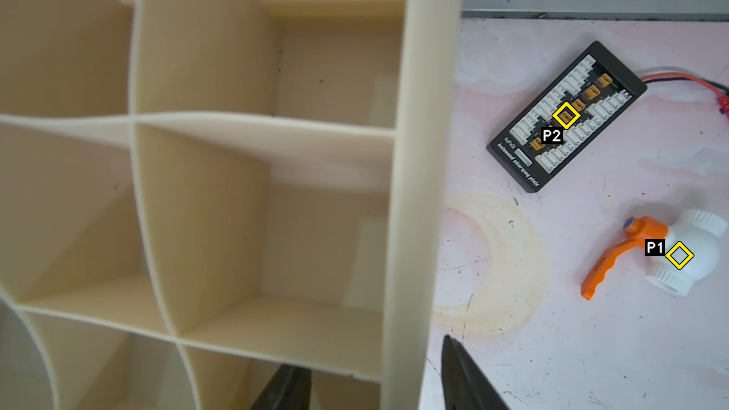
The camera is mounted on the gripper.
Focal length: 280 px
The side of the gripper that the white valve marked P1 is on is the right.
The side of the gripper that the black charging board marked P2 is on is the right.
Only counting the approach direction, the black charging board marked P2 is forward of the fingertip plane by 23.1 centimeters.
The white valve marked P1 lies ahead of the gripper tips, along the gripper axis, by 14.6 centimeters.
